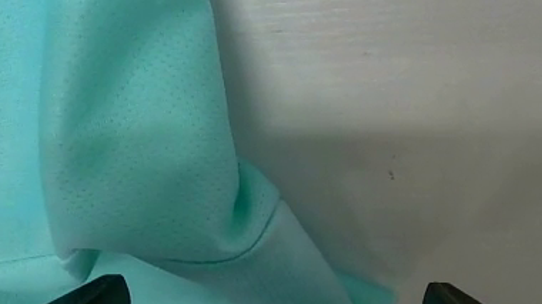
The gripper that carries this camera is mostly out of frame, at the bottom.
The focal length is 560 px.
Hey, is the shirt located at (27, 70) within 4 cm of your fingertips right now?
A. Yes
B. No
B. No
